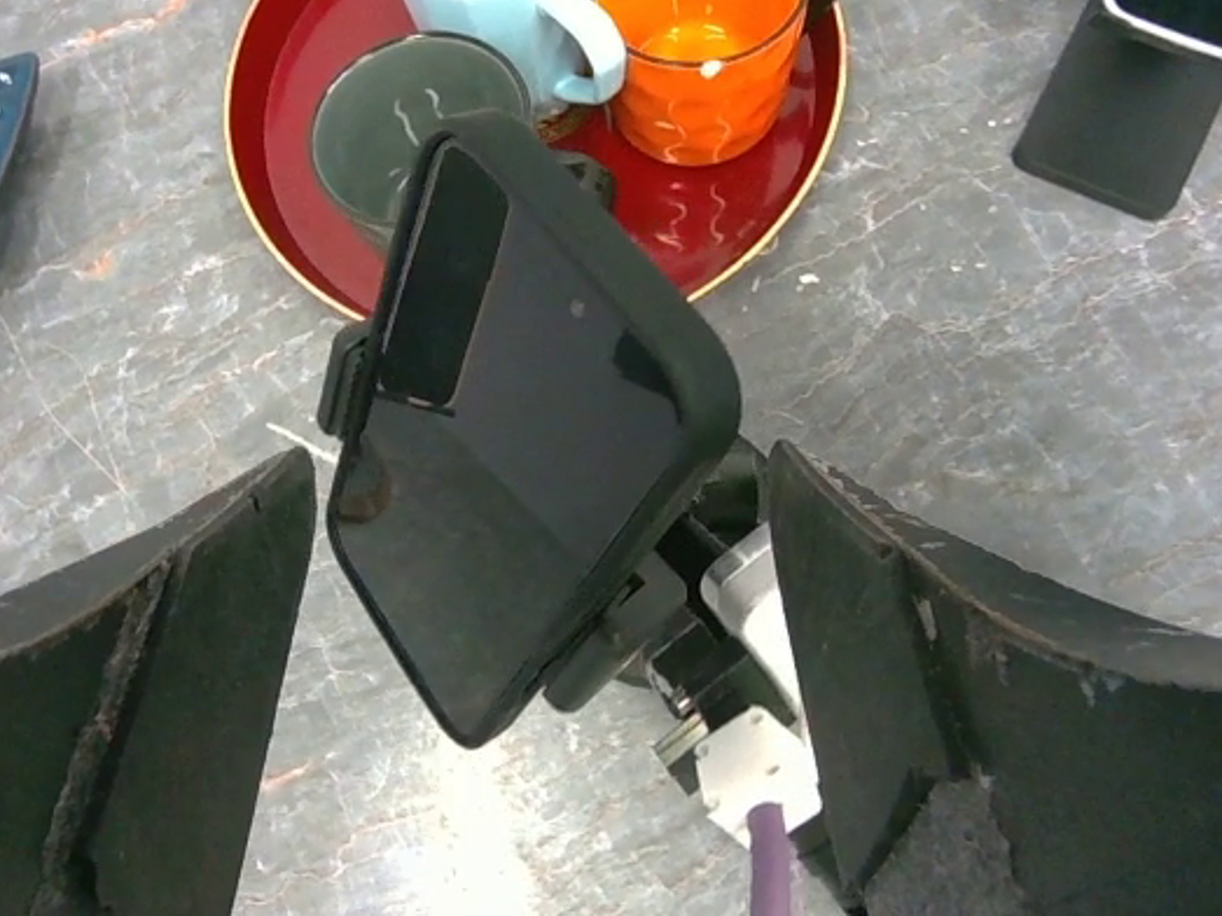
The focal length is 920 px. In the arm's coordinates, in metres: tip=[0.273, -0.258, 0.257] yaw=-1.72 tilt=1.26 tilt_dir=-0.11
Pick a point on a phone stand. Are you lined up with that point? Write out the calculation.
Phone stand: pixel (1127, 108)
Where the gripper would land, going straight down: (550, 493)
Offset right in the image ≈ 0.240 m
Offset up in the image ≈ 0.219 m
Image right, in the arm's axes = (cos(yaw), sin(yaw)) = (cos(-1.72), sin(-1.72)) = (-0.149, -0.989)
Image up, in the arm's axes = (-sin(yaw), cos(yaw)) = (0.989, -0.149)
Move = offset right × image right + offset up × image up = 0.240 × (-0.149, -0.989) + 0.219 × (0.989, -0.149) = (0.181, -0.270) m
Target = tip + move = (0.273, -0.258) + (0.181, -0.270) = (0.454, -0.528) m
Length of the move = √(0.181² + (-0.270)²) = 0.325 m
Lined up (within 0.02 m)? 0.325 ≥ 0.02, so no
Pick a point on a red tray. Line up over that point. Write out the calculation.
Red tray: pixel (328, 5)
Where the gripper would land, going straight down: (550, 493)
Offset right in the image ≈ -0.146 m
Offset up in the image ≈ 0.327 m
Image right, in the arm's axes = (cos(yaw), sin(yaw)) = (cos(-1.72), sin(-1.72)) = (-0.149, -0.989)
Image up, in the arm's axes = (-sin(yaw), cos(yaw)) = (0.989, -0.149)
Move = offset right × image right + offset up × image up = -0.146 × (-0.149, -0.989) + 0.327 × (0.989, -0.149) = (0.345, 0.096) m
Target = tip + move = (0.273, -0.258) + (0.345, 0.096) = (0.618, -0.162) m
Length of the move = √(0.345² + 0.096²) = 0.358 m
Already lined up (within 0.02 m)? 0.358 ≥ 0.02, so no
